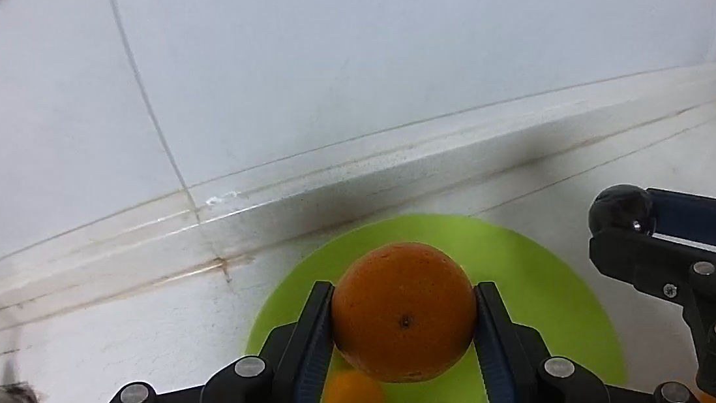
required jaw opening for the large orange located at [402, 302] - 3.8 centimetres
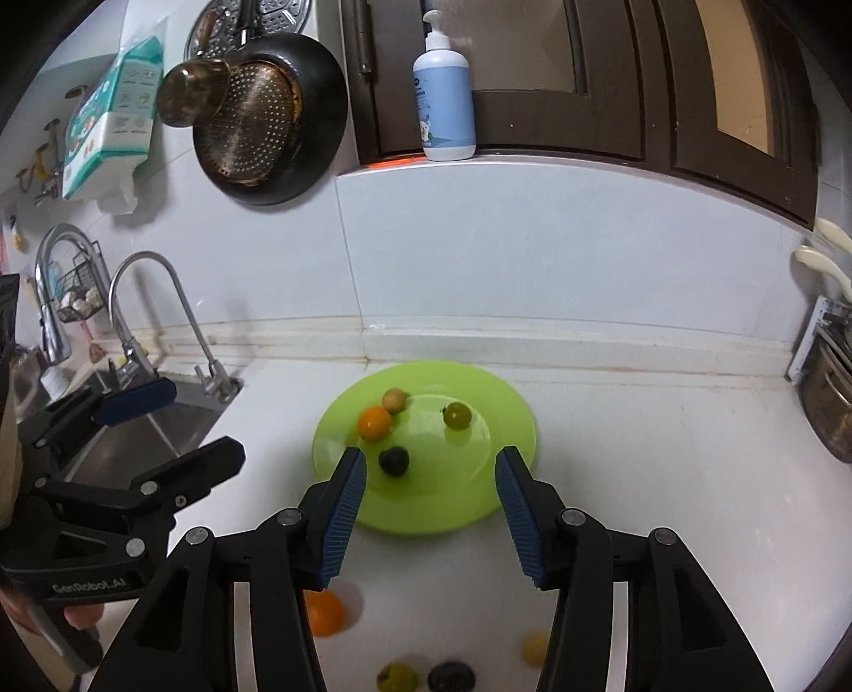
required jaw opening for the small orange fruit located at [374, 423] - 3.4 centimetres
